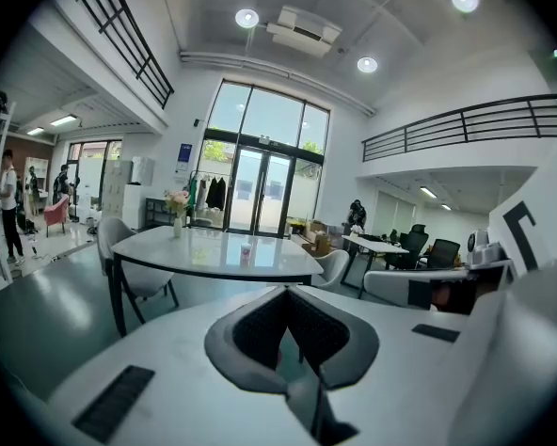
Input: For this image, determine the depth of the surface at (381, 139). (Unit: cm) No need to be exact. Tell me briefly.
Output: In camera coordinates, the surface at (381, 139) has a depth of 327 centimetres.
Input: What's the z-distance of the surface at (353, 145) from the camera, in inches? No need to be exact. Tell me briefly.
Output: Measured from the camera, the surface at (353, 145) is 154 inches away.
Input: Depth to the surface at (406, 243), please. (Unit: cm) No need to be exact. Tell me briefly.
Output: The surface at (406, 243) appears at a camera distance of 213 centimetres.
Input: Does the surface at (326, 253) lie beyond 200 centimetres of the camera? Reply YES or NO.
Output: YES
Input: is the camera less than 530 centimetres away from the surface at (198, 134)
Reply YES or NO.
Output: YES
